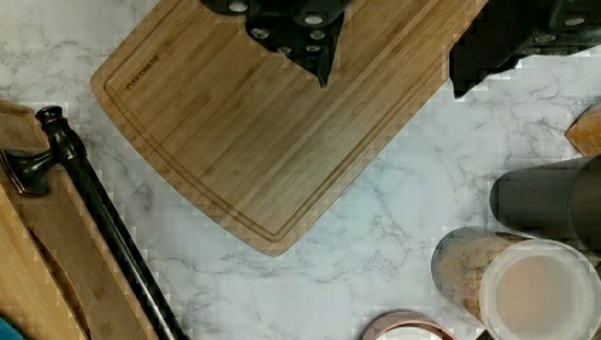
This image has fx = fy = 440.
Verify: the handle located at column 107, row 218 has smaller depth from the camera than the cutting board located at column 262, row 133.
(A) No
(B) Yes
(B) Yes
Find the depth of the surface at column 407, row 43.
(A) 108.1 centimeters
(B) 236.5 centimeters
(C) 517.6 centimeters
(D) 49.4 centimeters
(D) 49.4 centimeters
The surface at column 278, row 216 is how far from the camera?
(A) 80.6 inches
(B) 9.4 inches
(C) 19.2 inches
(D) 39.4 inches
(C) 19.2 inches
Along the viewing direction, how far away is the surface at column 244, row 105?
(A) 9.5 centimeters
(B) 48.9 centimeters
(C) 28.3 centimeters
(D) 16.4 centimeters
(B) 48.9 centimeters
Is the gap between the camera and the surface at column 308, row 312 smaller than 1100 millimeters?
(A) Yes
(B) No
(A) Yes
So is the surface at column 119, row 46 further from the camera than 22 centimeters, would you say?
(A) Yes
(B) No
(A) Yes
